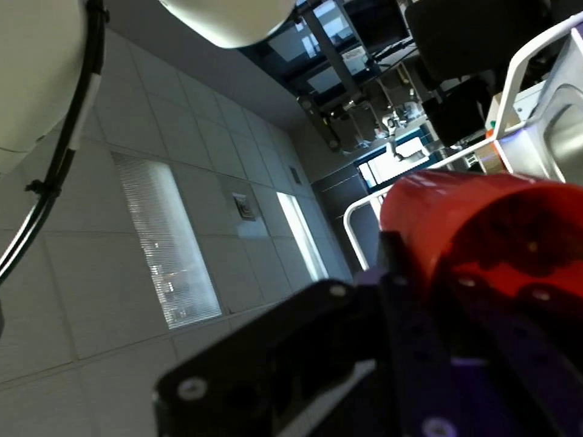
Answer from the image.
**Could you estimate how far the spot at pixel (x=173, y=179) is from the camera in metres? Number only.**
3.1

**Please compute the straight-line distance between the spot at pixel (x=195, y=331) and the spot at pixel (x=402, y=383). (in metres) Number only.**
2.7

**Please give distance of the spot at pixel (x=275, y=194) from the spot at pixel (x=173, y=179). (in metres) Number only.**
1.5

